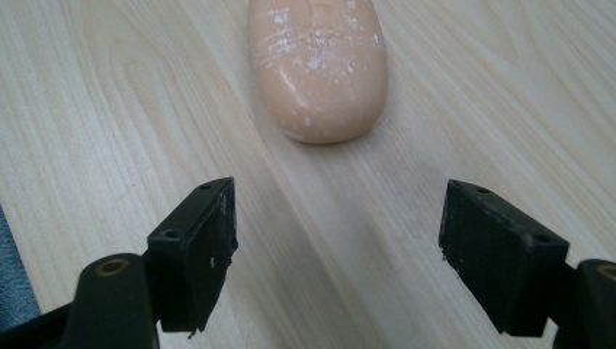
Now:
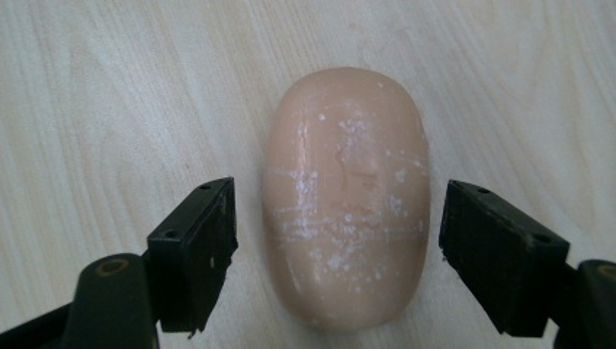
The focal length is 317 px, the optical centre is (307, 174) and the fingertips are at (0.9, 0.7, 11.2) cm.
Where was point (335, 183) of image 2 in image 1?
[303, 12]
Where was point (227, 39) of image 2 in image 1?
out of view
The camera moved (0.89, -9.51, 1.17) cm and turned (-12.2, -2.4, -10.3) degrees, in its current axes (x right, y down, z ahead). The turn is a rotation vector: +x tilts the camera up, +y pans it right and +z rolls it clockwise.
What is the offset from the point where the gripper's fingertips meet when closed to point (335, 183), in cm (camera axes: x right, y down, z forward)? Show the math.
Same point in image 1: (303, 12)
Lens distortion: small
Without the rotation = (303, 12) rotated by (12.2, 2.4, 10.3) degrees = (357, -82)
Parallax in y = -82 − 183 = -265 px
Pixels from centre = -82 − 174 = -256 px
Depth = (focal length × move down − pixels from centre × move ahead) / parallax = (317 × (-9.51) − (-256) × 1.17) / (-265) = (-3014.67 − (-299.52)) / (-265) = -2715.15 / (-265) = 10.2 cm
Right of the camera = (x − centre x) × depth / focal length = (335 − 307) × 10.2 / 317 = 0.9 cm
Down from the camera = (y − centre y) × depth / focal length = (183 − 174) × 10.2 / 317 = 0.3 cm
From the fingertips = (right, down, depth) − fingertips = (0.9, 0.3, 10.2) − (0.9, 0.7, 11.2) = (0.0, -0.4, -1.0) cm
Between the fingers? yes
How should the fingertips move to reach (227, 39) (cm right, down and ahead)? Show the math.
Same point in image 1: out of view, so can't triangulate
Depth ≈ 13.0 cm
Right of the camera = (x − centre x) × depth / focal length = (227 − 307) × 13.0 / 317 = -3.3 cm
Down from the camera = (y − centre y) × depth / focal length = (39 − 174) × 13.0 / 317 = -5.5 cm
From the fingertips = (right, down, depth) − fingertips = (-3.3, -5.5, 13.0) − (0.9, 0.7, 11.2) = (-4.2, -6.2, 1.8) cm
Between the fingers? no
